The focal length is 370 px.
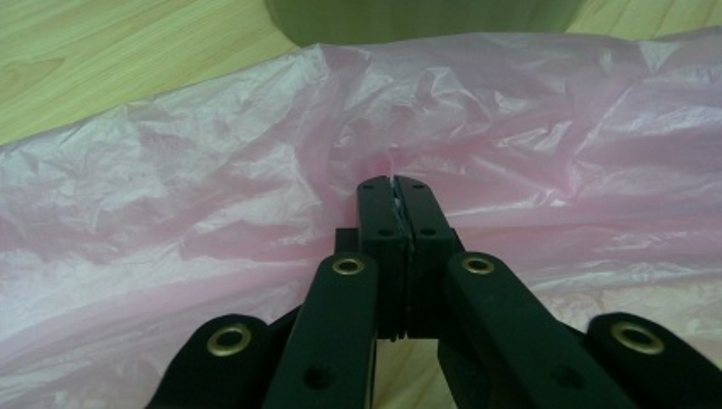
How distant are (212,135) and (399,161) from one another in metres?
0.06

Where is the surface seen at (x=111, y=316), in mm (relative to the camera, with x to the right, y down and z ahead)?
(-63, 28, 92)

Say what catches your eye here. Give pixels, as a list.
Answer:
- thin film (392, 181)

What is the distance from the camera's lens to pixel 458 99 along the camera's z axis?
118 millimetres

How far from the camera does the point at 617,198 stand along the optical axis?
0.10 metres

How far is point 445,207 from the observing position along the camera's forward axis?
10.3cm

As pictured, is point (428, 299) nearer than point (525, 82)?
Yes

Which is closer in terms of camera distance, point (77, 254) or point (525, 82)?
point (77, 254)

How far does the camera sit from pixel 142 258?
99mm

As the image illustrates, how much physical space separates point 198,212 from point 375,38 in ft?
0.30

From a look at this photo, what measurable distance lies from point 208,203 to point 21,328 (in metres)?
0.05

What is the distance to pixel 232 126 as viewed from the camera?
0.384 ft

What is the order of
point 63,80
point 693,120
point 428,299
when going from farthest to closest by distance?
point 63,80 > point 693,120 > point 428,299

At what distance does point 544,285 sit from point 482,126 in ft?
0.17

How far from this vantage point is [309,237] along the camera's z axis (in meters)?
0.10

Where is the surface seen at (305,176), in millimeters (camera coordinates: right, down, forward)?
(-16, -8, 108)

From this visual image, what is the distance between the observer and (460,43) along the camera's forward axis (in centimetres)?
12.6

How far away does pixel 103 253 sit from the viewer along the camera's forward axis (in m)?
0.10
